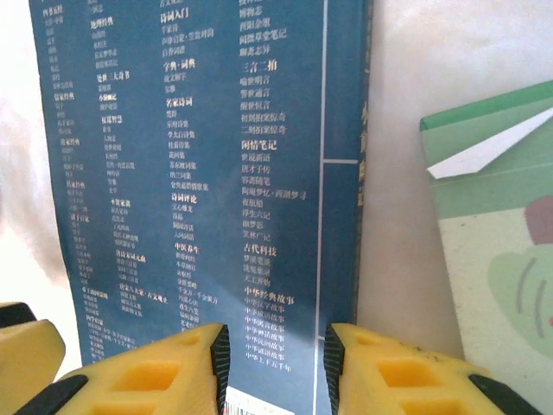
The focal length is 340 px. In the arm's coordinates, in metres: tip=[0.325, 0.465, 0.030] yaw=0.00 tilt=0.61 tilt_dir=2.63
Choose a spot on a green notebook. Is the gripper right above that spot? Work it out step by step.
Green notebook: pixel (501, 259)
Going straight down, the gripper lands at: (294, 326)
Gap right in the picture ≈ 0.050 m
Gap up in the picture ≈ 0.028 m
Picture right, in the arm's axes = (cos(yaw), sin(yaw)) = (cos(0.00), sin(0.00)) = (1.000, 0.000)
Picture up, in the arm's axes = (-sin(yaw), cos(yaw)) = (0.000, 1.000)
Move = gap right × picture right + gap up × picture up = 0.050 × (1.000, 0.000) + 0.028 × (0.000, 1.000) = (0.050, 0.028) m
Target = tip + move = (0.325, 0.465) + (0.050, 0.028) = (0.375, 0.493) m
Length of the move = √(0.050² + 0.028²) = 0.057 m
Lined up (within 0.02 m)? 0.057 ≥ 0.02, so no
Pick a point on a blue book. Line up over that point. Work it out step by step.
Blue book: pixel (198, 172)
Going straight down, the gripper lands at: (294, 326)
Gap right in the picture ≈ -0.033 m
Gap up in the picture ≈ 0.045 m
Picture right, in the arm's axes = (cos(yaw), sin(yaw)) = (cos(0.00), sin(0.00)) = (1.000, 0.000)
Picture up, in the arm's axes = (-sin(yaw), cos(yaw)) = (0.000, 1.000)
Move = gap right × picture right + gap up × picture up = -0.033 × (1.000, 0.000) + 0.045 × (0.000, 1.000) = (-0.033, 0.045) m
Target = tip + move = (0.325, 0.465) + (-0.033, 0.045) = (0.292, 0.510) m
Length of the move = √((-0.033)² + 0.045²) = 0.056 m
Already lined up (within 0.02 m)? 0.056 ≥ 0.02, so no
